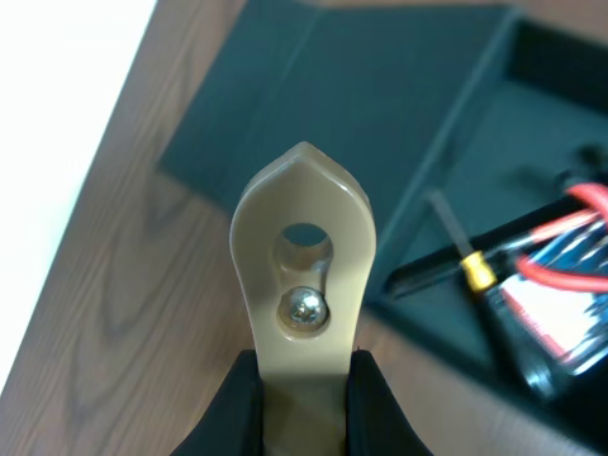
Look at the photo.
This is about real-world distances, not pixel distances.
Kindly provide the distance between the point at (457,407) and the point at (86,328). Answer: Looks like 34.4 centimeters.
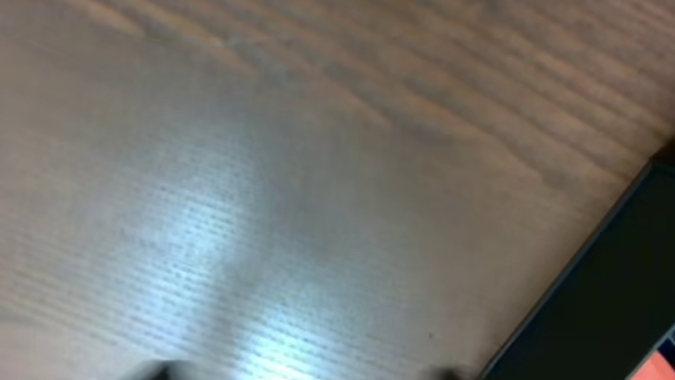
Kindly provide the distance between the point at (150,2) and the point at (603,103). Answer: Looks like 23.5 centimeters.
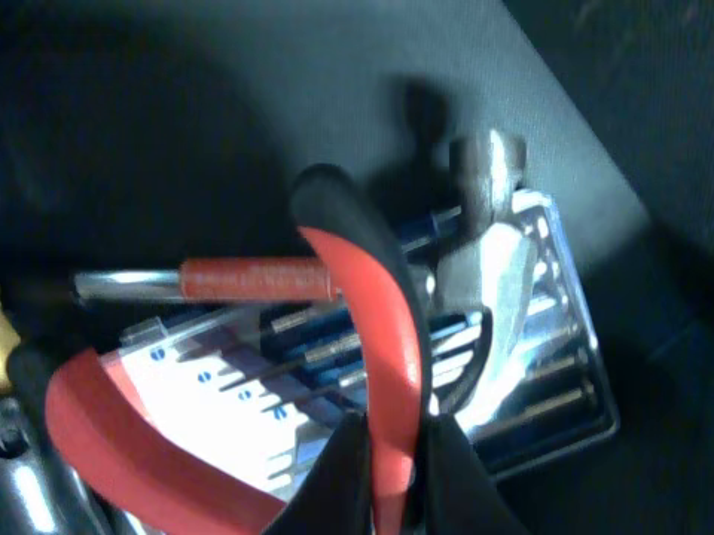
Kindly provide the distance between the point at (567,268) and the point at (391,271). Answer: Looks like 6.6 centimeters.
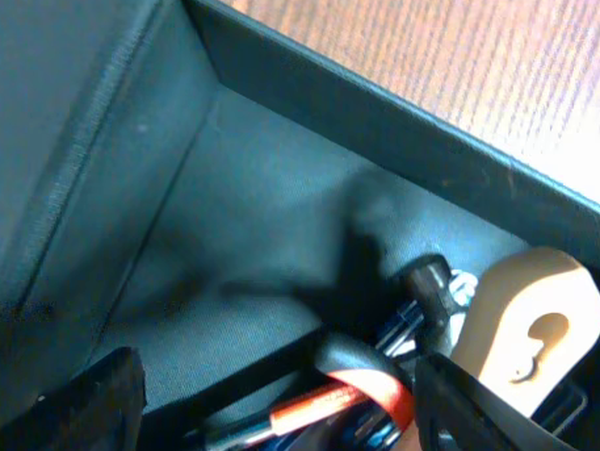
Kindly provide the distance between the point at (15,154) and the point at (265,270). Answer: Looks like 9.9 centimeters.
